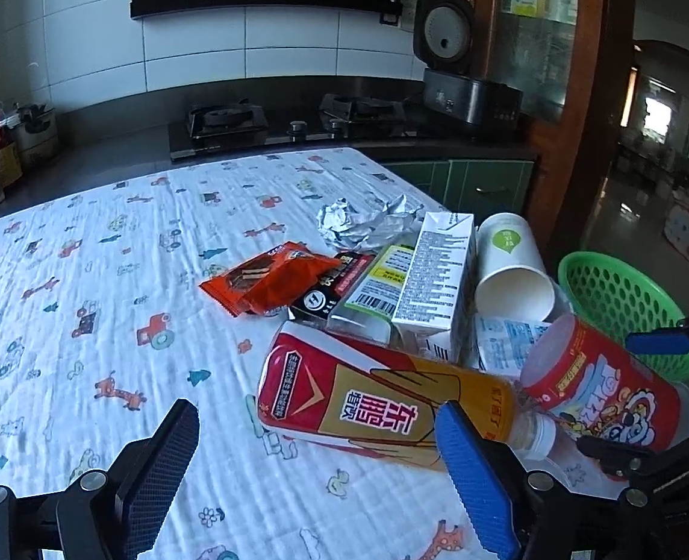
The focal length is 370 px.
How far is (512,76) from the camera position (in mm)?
1164

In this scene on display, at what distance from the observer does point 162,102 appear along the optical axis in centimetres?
98.6

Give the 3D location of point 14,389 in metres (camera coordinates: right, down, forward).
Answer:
(-0.282, 0.089, 0.213)

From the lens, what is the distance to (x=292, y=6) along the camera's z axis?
0.989 meters

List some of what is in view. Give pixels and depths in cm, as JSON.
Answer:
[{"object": "white paper cup", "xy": [514, 274], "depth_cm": 25.5}, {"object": "white carton", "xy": [435, 280], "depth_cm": 25.2}, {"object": "orange snack wrapper", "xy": [267, 283], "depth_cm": 29.5}, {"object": "red-and-gold bottle", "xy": [375, 401], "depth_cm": 18.4}]

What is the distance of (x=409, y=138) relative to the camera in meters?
0.940

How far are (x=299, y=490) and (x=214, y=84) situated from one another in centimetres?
120.1

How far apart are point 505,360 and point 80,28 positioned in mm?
1309

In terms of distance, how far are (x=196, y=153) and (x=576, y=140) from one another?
1113mm

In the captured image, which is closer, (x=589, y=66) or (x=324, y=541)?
(x=324, y=541)

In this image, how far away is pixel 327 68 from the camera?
3.862 feet

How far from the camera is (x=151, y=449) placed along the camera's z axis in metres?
0.077

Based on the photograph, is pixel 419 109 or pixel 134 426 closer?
pixel 134 426

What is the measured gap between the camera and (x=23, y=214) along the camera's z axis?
0.481 metres

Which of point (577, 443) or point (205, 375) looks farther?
point (205, 375)

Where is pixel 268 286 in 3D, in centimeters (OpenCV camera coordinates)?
(-6.0, 0.5, 29.5)

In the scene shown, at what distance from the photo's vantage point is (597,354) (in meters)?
0.170

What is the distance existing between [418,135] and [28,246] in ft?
3.119
